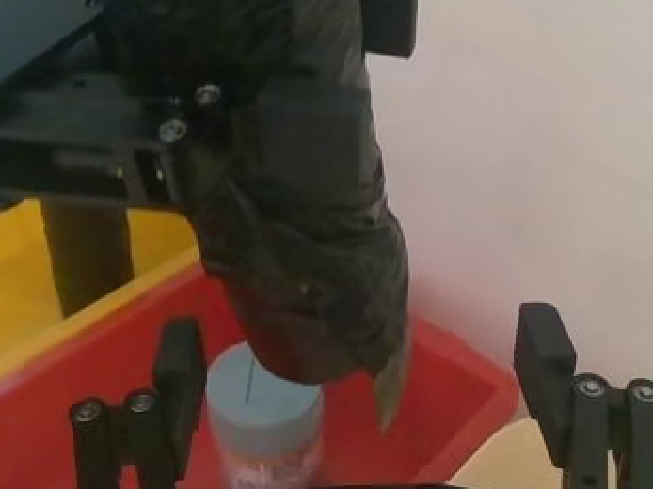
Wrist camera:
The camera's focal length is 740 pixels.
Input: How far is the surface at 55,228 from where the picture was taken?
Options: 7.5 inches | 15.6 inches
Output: 15.6 inches
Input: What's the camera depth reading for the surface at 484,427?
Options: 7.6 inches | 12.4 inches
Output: 12.4 inches
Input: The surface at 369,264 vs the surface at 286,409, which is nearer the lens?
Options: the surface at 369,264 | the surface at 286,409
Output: the surface at 369,264
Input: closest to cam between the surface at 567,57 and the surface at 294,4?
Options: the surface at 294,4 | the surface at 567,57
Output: the surface at 294,4
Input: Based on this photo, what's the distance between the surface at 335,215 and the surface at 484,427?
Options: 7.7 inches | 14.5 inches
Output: 7.7 inches
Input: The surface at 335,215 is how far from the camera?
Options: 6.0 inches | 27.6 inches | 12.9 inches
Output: 6.0 inches
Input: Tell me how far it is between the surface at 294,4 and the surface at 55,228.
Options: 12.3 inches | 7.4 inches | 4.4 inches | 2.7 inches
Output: 12.3 inches
